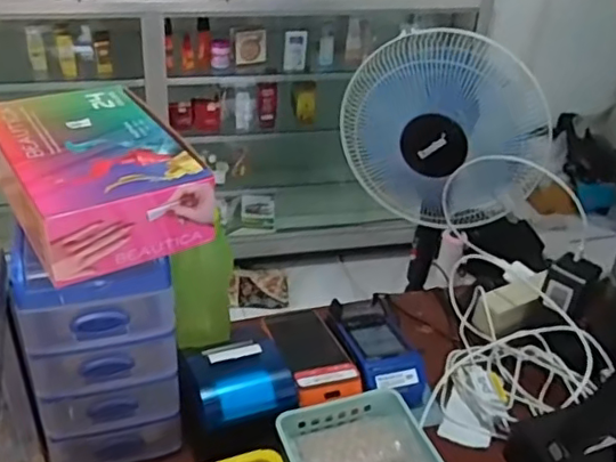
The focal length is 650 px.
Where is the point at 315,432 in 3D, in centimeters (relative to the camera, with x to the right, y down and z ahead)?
(0.7, 20.6, 66.1)

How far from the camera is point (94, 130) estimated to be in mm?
572

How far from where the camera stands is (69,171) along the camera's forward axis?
0.509 meters

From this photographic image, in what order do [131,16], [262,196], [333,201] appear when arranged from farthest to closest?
1. [333,201]
2. [262,196]
3. [131,16]

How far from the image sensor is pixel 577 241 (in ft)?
7.454

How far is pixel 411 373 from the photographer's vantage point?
75.0 centimetres

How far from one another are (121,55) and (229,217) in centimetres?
60.3

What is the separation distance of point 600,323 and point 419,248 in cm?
68.0

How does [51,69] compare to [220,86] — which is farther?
[220,86]

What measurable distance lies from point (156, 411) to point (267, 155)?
1.604m

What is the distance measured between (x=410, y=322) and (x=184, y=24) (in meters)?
1.171

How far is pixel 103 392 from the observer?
61.2cm

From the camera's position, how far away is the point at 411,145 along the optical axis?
1.281m

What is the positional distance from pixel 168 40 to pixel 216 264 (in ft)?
3.806

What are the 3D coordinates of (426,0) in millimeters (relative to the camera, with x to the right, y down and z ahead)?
(331, -648, 1832)

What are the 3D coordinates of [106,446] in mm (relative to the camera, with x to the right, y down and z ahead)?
(-204, 218, 648)

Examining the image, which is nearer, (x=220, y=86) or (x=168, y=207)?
(x=168, y=207)

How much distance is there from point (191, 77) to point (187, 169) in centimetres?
132.2

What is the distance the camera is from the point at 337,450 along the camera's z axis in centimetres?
64.2

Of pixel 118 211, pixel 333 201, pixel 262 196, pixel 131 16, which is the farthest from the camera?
pixel 333 201

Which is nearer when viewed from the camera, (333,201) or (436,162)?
(436,162)

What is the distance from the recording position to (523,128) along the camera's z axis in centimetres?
130.1

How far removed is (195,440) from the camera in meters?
0.705
